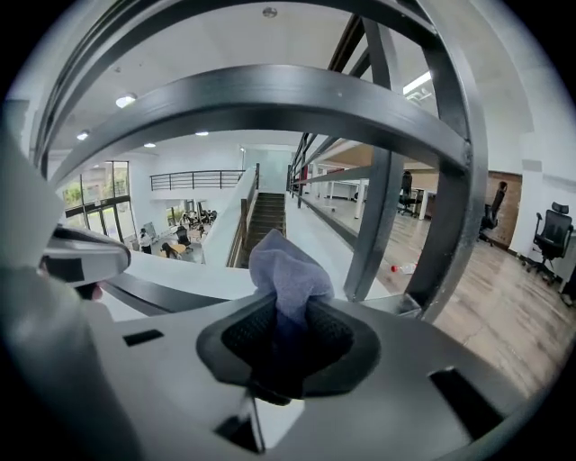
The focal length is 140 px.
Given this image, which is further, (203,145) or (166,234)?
(166,234)

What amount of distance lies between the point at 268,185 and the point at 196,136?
15.316ft

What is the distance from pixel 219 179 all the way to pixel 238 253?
4265mm

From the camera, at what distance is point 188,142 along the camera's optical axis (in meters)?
5.39

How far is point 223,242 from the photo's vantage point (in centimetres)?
292.5

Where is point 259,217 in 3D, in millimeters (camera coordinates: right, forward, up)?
(-1079, 5149, 415)

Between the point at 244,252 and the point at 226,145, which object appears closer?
the point at 244,252

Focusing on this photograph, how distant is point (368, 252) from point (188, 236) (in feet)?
25.57

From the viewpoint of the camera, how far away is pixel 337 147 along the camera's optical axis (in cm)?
104.3

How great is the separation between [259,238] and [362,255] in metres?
4.46

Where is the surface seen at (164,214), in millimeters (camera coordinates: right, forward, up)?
(-8267, 7270, 906)

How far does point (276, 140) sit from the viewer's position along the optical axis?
558.9cm

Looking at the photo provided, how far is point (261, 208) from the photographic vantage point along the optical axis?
5453 millimetres

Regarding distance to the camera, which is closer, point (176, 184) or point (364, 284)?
point (364, 284)

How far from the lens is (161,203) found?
6932 mm

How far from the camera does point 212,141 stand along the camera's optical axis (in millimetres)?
5544

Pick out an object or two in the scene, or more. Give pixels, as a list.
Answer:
- cloth [283,270]

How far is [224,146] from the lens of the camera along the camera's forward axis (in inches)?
222.77
